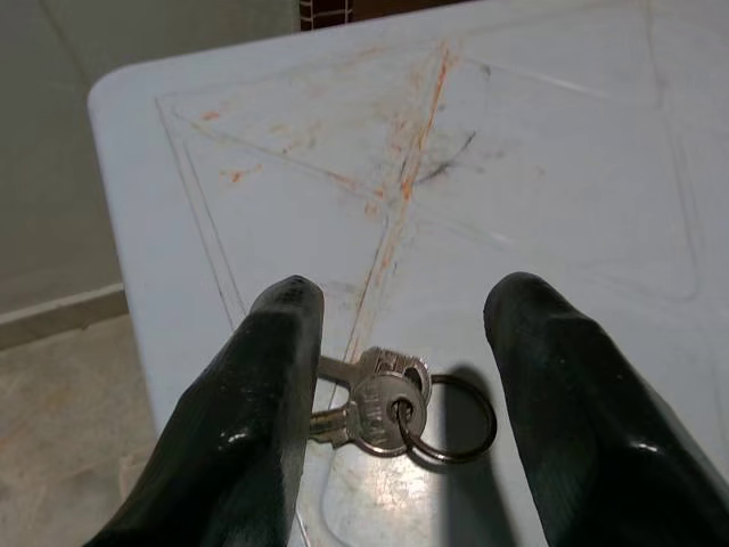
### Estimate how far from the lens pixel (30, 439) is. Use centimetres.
80.3 centimetres

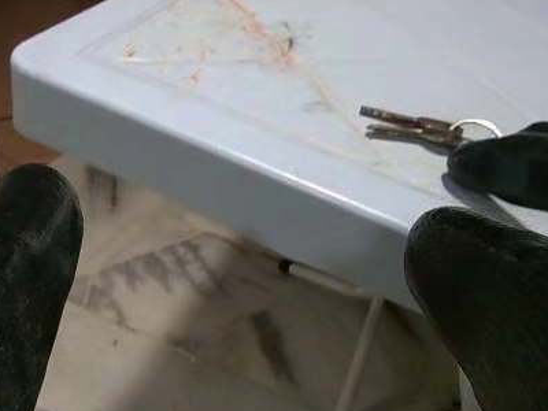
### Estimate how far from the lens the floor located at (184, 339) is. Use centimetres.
96.2 centimetres

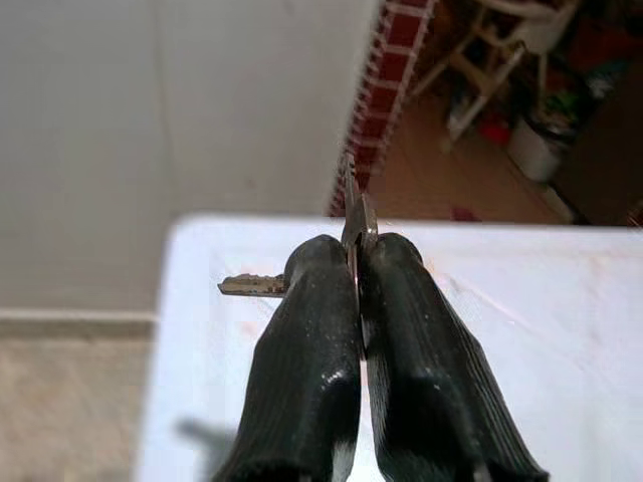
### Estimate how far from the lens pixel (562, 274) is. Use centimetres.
29.8 centimetres

